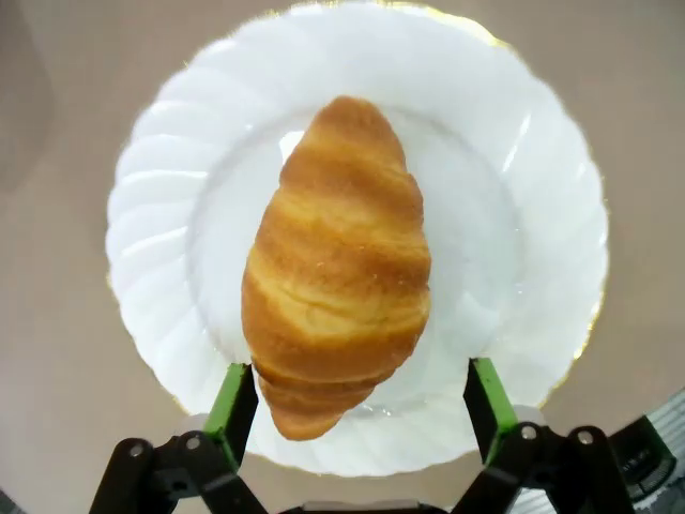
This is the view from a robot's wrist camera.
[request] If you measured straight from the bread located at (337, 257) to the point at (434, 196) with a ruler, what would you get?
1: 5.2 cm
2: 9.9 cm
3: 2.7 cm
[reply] 1
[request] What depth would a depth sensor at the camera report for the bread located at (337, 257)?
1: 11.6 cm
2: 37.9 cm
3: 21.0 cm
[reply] 1
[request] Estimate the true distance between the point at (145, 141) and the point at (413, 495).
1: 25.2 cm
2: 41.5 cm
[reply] 1
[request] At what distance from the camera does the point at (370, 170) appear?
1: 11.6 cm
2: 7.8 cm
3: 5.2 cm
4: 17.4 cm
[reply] 1
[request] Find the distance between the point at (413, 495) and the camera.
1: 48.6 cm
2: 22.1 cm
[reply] 2
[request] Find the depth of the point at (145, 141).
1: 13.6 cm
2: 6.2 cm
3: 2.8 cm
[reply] 1
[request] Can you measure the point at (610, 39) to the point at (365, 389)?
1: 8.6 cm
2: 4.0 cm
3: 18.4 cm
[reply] 3
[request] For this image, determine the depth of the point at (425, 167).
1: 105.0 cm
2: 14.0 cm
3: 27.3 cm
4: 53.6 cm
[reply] 2
